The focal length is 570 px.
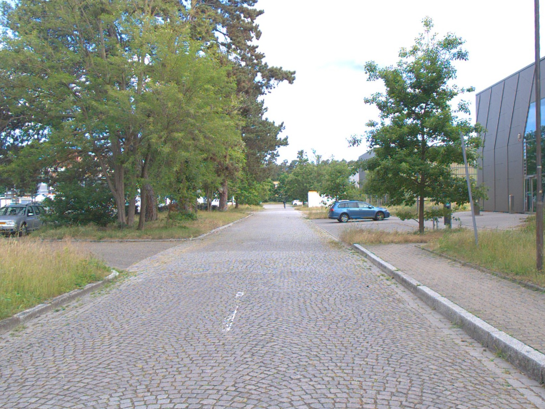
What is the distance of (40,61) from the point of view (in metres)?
22.5

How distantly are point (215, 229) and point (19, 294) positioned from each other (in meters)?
23.1

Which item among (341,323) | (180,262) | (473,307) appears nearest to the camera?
(341,323)

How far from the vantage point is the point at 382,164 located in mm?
21427

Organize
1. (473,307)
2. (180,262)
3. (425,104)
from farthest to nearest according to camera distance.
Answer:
(425,104) → (180,262) → (473,307)

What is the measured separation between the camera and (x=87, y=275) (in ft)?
38.2

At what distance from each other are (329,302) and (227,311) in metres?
1.86

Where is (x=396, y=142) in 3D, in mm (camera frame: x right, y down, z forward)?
(4407, -2103, 20089)

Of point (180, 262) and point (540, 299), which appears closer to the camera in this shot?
point (540, 299)

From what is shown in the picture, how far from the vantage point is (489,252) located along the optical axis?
11607mm

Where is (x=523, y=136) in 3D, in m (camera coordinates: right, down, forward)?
(18.02, -4.65, 40.55)

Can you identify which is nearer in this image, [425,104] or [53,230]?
[425,104]

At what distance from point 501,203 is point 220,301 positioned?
1597 inches

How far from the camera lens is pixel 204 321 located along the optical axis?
7378mm

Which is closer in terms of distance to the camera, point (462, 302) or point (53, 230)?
point (462, 302)

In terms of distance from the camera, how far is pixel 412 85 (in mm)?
20366

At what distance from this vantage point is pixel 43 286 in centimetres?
964

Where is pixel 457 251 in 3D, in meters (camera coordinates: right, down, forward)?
(4.54, 1.08, 13.88)

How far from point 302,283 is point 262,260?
412cm

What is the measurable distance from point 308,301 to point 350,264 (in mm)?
5564

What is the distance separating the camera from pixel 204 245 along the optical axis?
21.7m

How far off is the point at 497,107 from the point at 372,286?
38.9 metres

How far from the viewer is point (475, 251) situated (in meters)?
12.9
